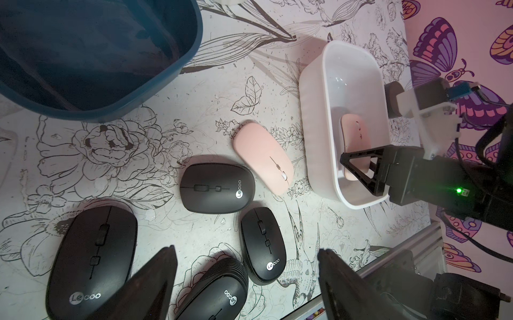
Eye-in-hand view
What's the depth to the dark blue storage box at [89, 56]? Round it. approx. 19 cm
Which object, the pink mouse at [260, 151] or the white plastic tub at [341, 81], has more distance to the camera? the white plastic tub
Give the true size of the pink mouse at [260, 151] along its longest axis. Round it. approx. 11 cm
